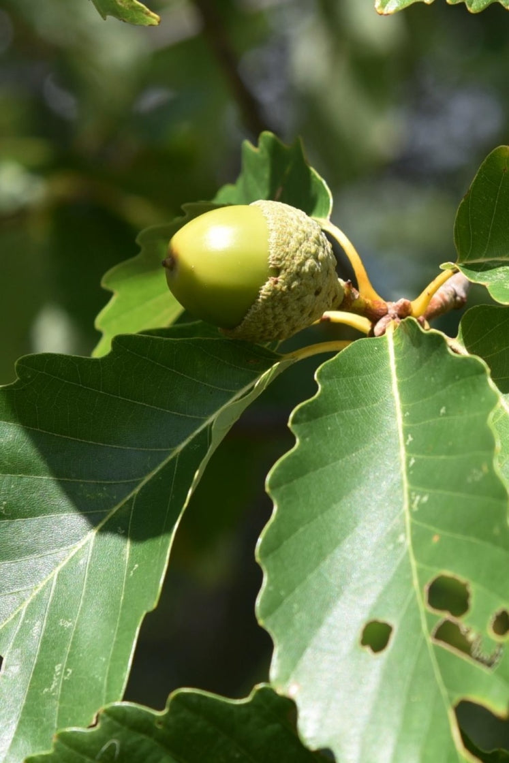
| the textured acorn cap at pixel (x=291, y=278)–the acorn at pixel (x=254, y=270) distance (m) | 0.006 |
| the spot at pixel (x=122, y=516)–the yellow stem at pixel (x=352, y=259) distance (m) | 0.056 |
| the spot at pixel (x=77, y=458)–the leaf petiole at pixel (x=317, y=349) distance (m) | 0.042 |
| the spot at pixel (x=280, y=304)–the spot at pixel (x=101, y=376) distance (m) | 0.030 |
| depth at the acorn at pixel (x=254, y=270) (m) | 0.201 |
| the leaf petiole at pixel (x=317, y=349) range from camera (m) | 0.219 |
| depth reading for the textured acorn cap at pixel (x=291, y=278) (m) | 0.204 |
